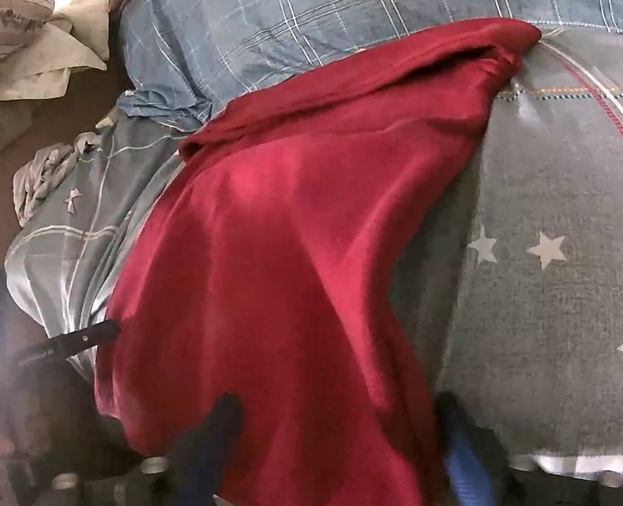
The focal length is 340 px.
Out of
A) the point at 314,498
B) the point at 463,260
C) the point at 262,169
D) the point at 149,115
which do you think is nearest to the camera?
the point at 314,498

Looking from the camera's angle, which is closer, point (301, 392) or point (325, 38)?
point (301, 392)

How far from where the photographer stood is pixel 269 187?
194 millimetres

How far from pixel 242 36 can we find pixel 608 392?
2.080 feet

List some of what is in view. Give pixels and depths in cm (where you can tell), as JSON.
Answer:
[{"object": "blue checked quilt", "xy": [355, 7]}, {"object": "grey star-print sheet", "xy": [573, 274], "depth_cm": 9.9}]

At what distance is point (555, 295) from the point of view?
10.0cm

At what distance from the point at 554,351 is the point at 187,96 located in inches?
27.15

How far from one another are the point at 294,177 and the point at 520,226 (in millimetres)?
116

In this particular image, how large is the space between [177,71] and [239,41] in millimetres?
159

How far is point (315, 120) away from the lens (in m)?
0.258

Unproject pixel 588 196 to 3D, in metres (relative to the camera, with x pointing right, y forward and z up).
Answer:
(0.121, 0.110, 0.030)

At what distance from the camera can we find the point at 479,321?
11.2 centimetres

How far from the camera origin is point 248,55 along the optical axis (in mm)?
503

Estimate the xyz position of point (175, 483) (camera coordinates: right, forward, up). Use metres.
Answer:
(-0.034, 0.063, -0.054)

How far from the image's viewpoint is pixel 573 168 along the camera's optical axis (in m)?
0.121

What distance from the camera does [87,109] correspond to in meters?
0.629

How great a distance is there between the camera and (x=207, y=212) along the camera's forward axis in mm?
226

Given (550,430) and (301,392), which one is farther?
(301,392)
